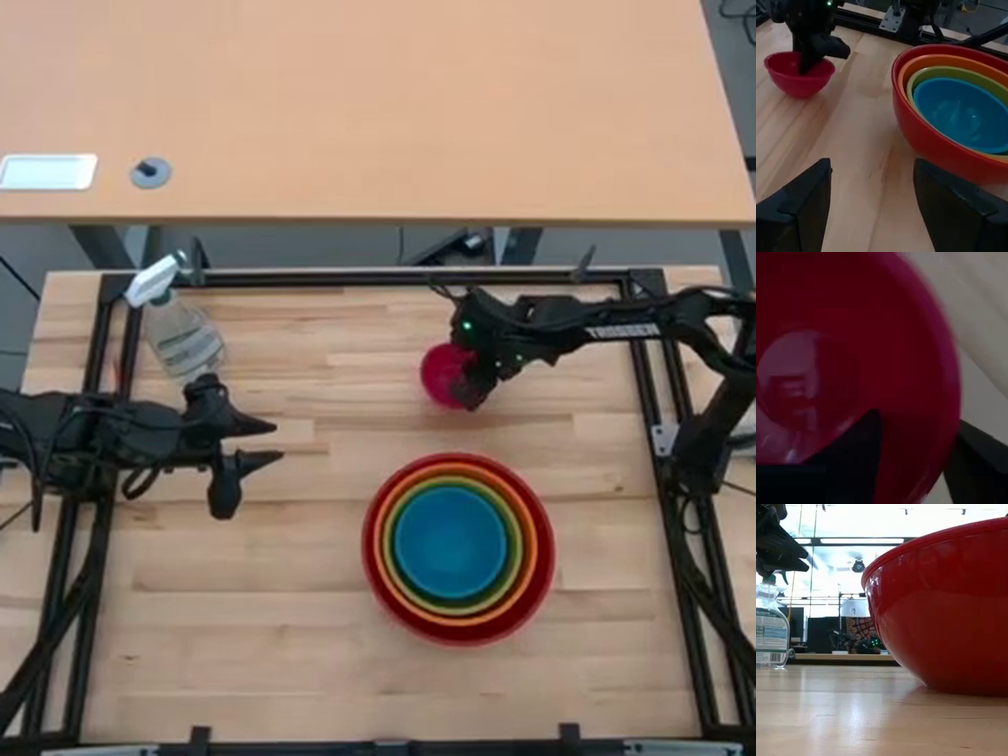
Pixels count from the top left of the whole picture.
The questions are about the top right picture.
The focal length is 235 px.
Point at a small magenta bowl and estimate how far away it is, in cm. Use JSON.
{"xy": [798, 79], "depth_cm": 36.1}
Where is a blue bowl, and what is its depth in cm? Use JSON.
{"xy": [962, 112], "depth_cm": 39.1}
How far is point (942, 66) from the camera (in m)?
0.39
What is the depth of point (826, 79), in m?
0.39
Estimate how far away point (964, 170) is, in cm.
27.0
